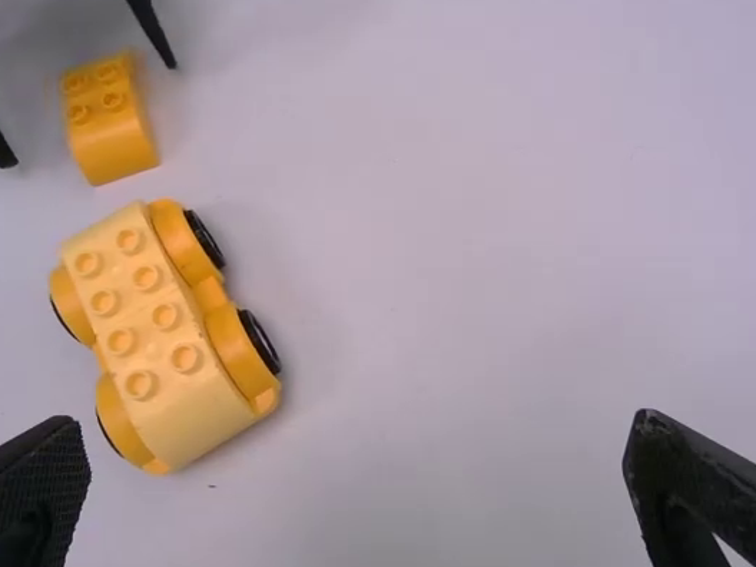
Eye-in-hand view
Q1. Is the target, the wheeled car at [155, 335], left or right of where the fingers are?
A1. left

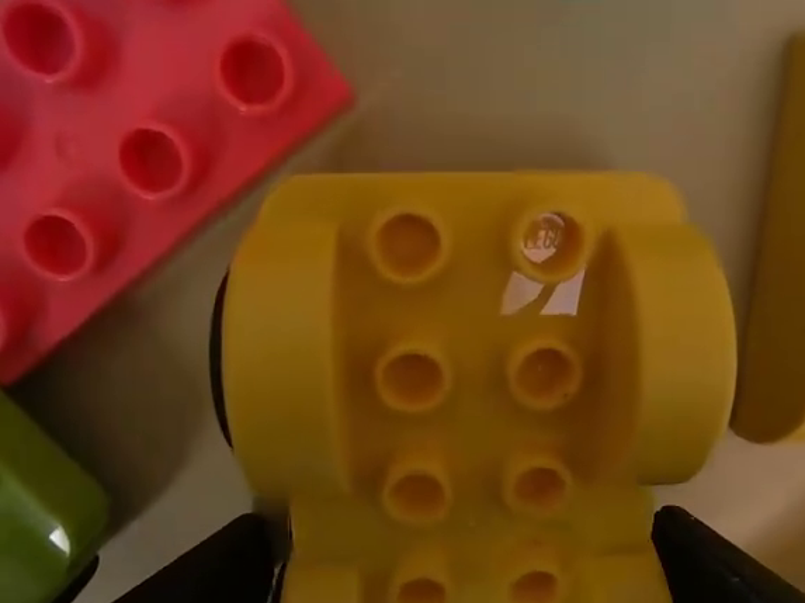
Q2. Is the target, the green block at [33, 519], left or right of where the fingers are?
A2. left

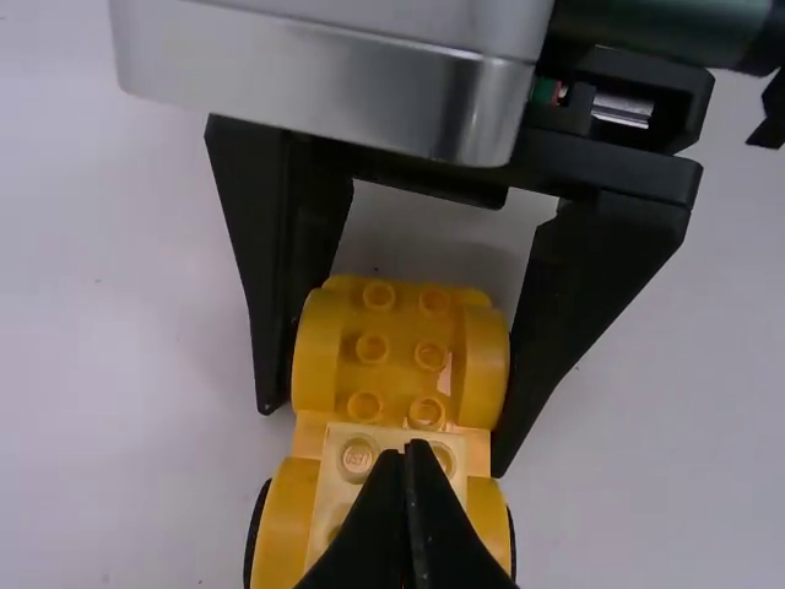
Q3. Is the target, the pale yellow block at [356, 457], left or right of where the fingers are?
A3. left

